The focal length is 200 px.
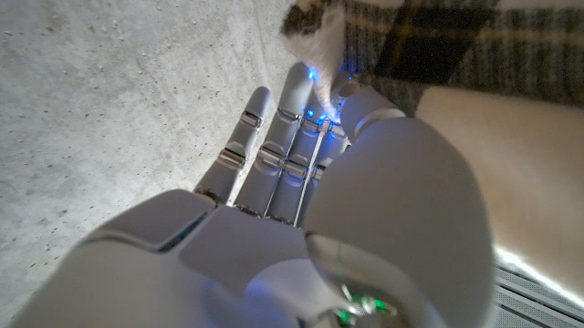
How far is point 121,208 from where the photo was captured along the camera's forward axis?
44.8 cm

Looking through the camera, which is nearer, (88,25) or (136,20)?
(88,25)

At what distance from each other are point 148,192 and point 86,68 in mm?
253

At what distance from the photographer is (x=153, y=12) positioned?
0.400 m

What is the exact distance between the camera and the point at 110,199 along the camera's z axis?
0.425 meters

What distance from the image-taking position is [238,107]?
65.2 centimetres

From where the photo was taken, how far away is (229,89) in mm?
605

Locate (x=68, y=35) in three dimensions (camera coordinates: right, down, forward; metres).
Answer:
(-0.356, -0.196, 0.319)

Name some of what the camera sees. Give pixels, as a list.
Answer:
- scarf (314, 33)

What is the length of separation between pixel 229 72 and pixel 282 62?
26.2 centimetres

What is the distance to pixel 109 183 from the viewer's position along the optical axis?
1.367 ft

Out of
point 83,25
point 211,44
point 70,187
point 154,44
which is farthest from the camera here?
point 211,44

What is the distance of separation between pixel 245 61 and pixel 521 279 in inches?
70.58

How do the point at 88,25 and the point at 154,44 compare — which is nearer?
the point at 88,25

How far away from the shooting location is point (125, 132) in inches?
16.35

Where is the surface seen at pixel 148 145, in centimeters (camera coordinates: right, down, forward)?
(-33.4, -5.4, 45.9)

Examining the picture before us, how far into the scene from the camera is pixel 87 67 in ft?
1.131

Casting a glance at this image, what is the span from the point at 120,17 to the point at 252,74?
34.8 centimetres
